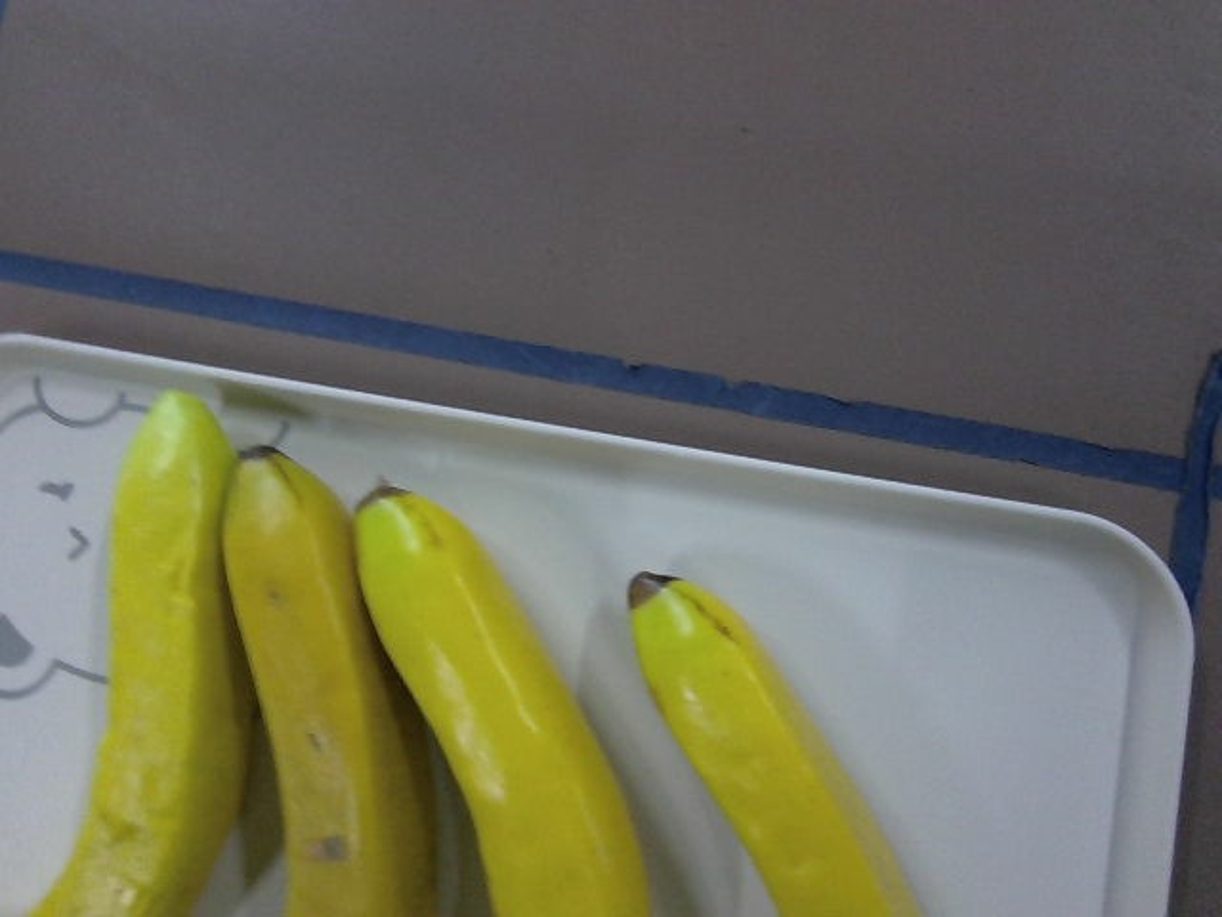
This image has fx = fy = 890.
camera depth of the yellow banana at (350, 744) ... 227 millimeters
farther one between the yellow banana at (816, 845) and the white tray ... the white tray
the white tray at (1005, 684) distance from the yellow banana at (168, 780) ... 230 millimeters
